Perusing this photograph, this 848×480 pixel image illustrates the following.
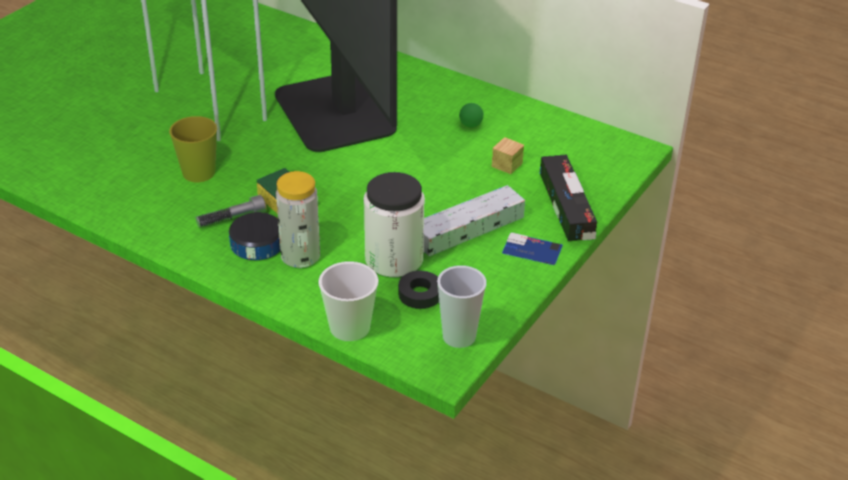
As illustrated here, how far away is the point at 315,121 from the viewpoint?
7.053 feet

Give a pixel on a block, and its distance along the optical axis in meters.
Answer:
(507, 155), 2.035 meters

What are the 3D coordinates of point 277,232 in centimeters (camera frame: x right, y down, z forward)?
(-22.6, -1.2, 186.7)

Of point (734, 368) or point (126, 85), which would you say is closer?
point (126, 85)

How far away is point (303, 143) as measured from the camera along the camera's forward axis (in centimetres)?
210.9

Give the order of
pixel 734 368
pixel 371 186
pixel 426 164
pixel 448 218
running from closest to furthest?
1. pixel 371 186
2. pixel 448 218
3. pixel 426 164
4. pixel 734 368

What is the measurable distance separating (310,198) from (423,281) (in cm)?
21.1

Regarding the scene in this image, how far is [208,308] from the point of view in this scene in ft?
9.381

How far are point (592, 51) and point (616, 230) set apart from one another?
1.219 feet

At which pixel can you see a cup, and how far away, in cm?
[349,312], 168.7 cm

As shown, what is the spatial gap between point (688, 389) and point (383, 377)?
3.879 feet

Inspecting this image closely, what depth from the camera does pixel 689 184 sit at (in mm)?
3270

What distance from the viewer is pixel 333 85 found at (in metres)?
2.174

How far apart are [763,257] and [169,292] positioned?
147.2cm

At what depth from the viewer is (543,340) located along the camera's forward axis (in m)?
2.579

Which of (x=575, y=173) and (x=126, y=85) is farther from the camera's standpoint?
(x=126, y=85)

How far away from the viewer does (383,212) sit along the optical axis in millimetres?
1765

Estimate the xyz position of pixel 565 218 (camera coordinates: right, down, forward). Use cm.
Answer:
(22.4, -3.4, 191.5)

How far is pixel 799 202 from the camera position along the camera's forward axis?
3.216 meters
